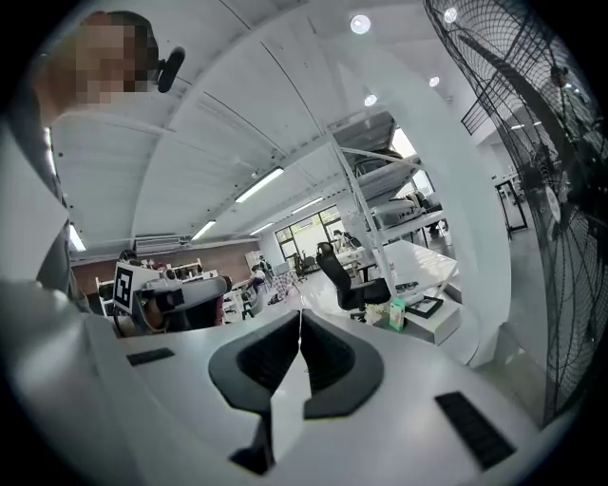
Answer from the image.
the small package near column 398, row 314 depth (inches)	19
spatial distance the small package near column 398, row 314 to the spot at pixel column 353, row 271 (inches)	81
the spot at pixel column 409, row 127 depth value (inches)	23
the spot at pixel column 417, row 333 camera depth (inches)	15
depth at the spot at pixel column 321, row 210 (inches)	198
depth of the spot at pixel column 413, row 137 (inches)	24
